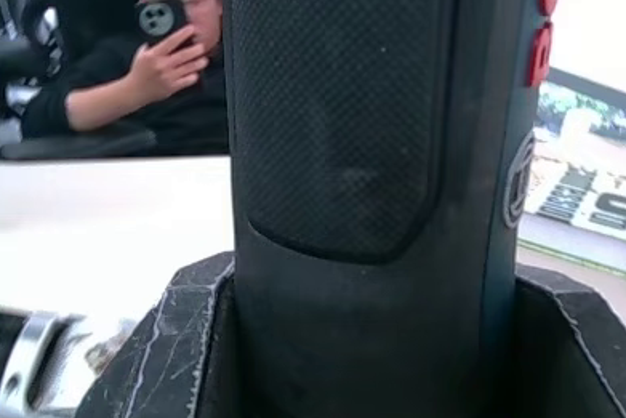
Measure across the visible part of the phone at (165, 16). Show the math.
Actual span ≈ 7.7 cm
Edges: (138, 26), (185, 10)
Span in the image = √((185 − 138)² + (26 − 10)²) = 50 px
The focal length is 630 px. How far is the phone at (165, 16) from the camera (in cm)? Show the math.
Distance = focal length × actual span ÷ span in the image = 630 × 7.7 ÷ 50 = 97.0 cm
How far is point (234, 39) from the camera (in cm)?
6.6
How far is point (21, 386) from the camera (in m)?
0.22
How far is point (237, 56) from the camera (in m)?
0.07
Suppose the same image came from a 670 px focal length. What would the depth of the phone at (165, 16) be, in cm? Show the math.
Distance = focal length × actual span ÷ span in the image = 670 × 7.7 ÷ 50 = 103.2 cm
